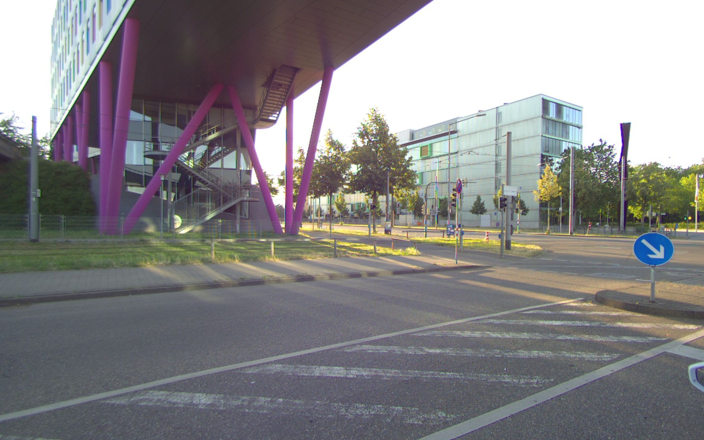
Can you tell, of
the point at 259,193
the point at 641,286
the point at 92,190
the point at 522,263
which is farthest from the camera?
the point at 259,193

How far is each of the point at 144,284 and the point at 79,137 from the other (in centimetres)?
3247

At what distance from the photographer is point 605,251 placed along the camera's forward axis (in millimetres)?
18540

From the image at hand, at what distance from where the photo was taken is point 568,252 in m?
18.7

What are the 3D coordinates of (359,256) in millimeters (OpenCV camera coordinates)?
(317, 1389, 14295)

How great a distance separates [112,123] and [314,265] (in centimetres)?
1815

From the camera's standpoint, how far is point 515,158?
77.7 meters

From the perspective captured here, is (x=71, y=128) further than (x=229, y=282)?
Yes

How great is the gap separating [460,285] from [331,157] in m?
43.1

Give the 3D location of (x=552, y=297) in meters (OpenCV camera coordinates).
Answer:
(4.09, 1.53, 7.38)

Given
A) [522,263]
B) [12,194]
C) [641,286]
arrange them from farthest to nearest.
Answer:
1. [12,194]
2. [522,263]
3. [641,286]

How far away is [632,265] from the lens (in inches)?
521

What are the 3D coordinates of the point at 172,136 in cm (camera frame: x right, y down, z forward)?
(-1409, -629, 2862)

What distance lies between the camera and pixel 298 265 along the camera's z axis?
11.6m

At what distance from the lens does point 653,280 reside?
903 cm

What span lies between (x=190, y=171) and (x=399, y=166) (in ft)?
67.0

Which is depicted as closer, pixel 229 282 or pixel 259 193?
pixel 229 282

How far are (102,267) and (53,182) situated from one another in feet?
87.2

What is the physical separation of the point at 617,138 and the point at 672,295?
7059 cm

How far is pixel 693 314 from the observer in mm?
6104

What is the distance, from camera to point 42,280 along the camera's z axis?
27.0 ft

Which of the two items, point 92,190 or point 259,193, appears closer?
point 92,190

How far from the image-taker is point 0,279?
818 cm
